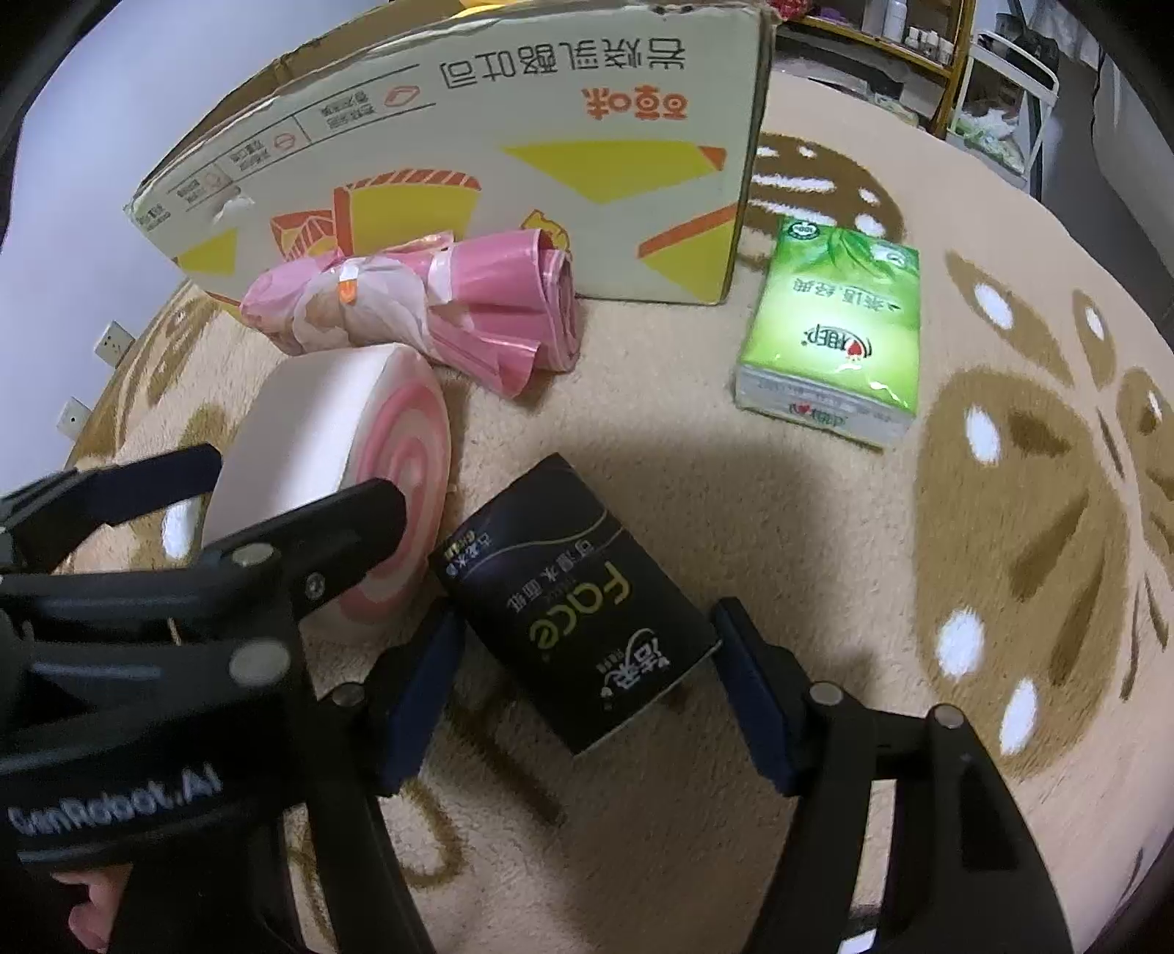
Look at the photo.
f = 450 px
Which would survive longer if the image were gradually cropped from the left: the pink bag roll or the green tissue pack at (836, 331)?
The green tissue pack.

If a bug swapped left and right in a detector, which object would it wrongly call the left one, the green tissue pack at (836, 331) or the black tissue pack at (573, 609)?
The green tissue pack.

